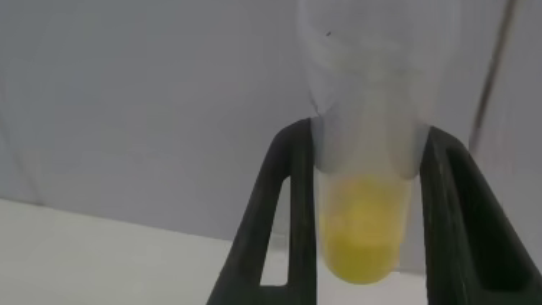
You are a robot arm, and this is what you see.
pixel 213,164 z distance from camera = 0.401 meters
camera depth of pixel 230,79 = 0.343 meters
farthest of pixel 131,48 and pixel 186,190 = pixel 186,190
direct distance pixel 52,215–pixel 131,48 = 0.231 meters
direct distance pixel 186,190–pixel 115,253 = 0.095 meters
